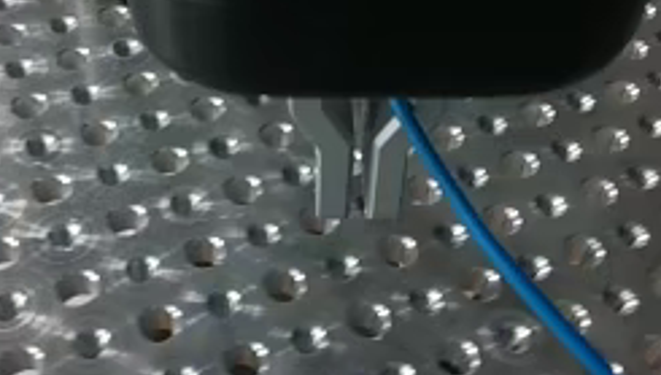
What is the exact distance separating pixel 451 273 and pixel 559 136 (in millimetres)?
57

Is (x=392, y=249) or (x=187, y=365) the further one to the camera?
(x=392, y=249)

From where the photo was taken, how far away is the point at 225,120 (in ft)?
0.696

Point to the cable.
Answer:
(486, 241)

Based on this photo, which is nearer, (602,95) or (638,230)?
(638,230)

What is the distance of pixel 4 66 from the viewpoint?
0.214 m

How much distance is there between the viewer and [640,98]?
235 mm

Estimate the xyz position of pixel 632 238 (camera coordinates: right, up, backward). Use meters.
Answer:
(0.073, -0.012, -0.203)

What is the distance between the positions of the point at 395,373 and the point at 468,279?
0.031 meters

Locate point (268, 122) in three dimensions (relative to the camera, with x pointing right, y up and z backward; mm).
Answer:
(-16, 17, -214)

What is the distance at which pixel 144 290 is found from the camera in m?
0.179

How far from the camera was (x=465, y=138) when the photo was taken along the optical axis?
0.715 feet

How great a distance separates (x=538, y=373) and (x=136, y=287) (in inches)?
3.48

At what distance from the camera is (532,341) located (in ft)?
0.600

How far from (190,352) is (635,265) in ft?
0.349

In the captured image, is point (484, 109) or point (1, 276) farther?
point (484, 109)

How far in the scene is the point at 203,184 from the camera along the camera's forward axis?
0.198 m

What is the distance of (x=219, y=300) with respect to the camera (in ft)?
0.588
